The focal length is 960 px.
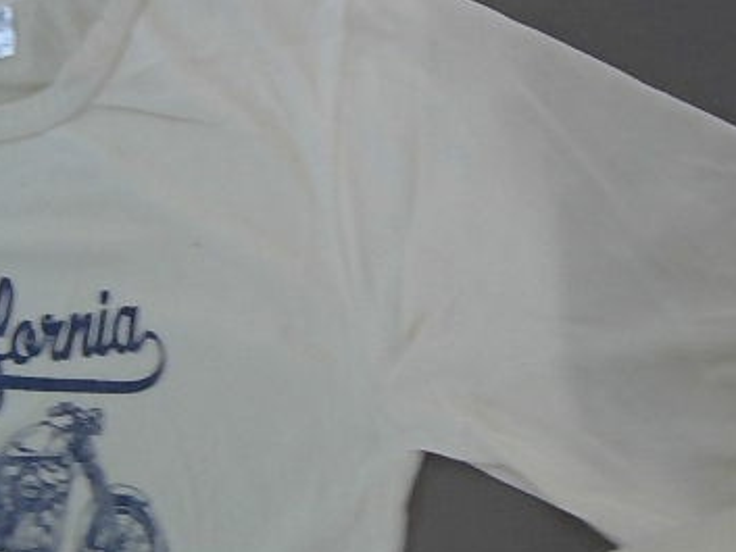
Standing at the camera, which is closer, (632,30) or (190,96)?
(632,30)

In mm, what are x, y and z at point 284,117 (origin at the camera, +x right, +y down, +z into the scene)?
(-34, -64, 386)

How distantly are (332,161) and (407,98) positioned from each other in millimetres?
40

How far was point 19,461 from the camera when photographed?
463 millimetres

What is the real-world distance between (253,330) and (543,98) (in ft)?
0.48

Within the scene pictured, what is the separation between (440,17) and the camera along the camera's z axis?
0.35 meters

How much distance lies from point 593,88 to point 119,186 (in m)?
0.22

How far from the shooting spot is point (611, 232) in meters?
0.32

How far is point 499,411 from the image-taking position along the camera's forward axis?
0.34 meters

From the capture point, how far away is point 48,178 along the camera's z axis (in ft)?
1.48

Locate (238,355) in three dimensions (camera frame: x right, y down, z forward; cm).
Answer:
(-5.2, 3.1, 39.4)

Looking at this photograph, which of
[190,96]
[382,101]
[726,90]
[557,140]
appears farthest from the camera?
[190,96]

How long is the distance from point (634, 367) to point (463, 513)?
84mm

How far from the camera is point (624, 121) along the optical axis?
320 mm

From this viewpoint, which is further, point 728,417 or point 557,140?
point 557,140

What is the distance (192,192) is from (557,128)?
161mm

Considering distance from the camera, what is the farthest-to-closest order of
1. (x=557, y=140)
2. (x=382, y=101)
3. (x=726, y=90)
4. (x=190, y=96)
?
(x=190, y=96)
(x=382, y=101)
(x=557, y=140)
(x=726, y=90)

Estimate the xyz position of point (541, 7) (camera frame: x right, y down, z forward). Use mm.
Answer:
(61, -96, 334)

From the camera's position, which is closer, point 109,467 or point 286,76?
point 286,76

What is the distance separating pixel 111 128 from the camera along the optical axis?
433 mm

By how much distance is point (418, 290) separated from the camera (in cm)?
35.2

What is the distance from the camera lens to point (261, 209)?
0.39m

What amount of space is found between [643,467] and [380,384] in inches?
3.82
